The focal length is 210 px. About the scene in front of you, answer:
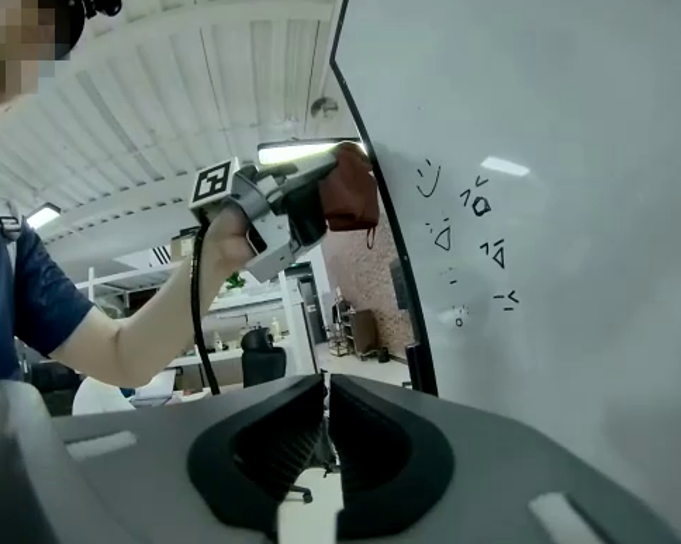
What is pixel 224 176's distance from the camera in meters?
0.226

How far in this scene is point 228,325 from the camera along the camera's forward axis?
2.290 metres

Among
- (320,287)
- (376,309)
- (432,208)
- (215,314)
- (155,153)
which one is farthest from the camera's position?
(320,287)

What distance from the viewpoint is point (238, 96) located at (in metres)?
1.282

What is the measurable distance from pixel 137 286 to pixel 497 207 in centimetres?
305.7

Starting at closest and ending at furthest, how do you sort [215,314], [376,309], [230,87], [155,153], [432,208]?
[432,208] → [230,87] → [155,153] → [215,314] → [376,309]

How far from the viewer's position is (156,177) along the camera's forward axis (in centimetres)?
177.1

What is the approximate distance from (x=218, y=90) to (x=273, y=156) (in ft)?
2.249

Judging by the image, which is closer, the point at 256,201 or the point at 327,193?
the point at 256,201

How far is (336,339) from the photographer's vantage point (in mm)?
5714

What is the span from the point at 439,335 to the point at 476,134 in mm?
213

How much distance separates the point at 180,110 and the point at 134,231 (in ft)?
6.609

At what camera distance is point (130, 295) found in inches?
74.86

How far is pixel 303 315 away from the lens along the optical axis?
332.3 cm

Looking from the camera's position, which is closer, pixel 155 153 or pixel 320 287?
pixel 155 153

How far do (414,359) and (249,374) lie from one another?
55.66 inches

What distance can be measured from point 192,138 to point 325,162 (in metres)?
2.118

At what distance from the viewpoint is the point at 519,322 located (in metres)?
0.144

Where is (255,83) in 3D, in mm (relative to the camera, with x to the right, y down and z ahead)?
(-613, -1433, 1222)

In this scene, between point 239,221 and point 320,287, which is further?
point 320,287

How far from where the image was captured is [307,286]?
6.944 m

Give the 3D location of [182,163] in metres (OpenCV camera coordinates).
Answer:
(-1.629, -1.151, 1.743)

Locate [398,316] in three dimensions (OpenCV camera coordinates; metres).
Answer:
(0.975, 0.745, 3.443)
